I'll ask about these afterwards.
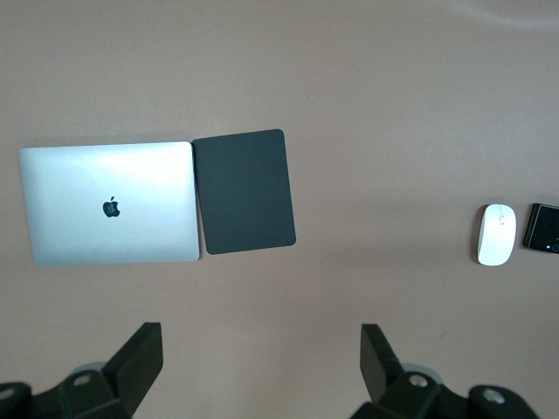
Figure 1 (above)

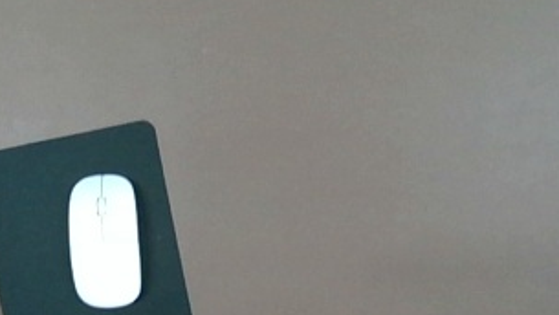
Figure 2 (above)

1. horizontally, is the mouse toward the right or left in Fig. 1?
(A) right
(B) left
A
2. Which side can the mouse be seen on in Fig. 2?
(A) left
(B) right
A
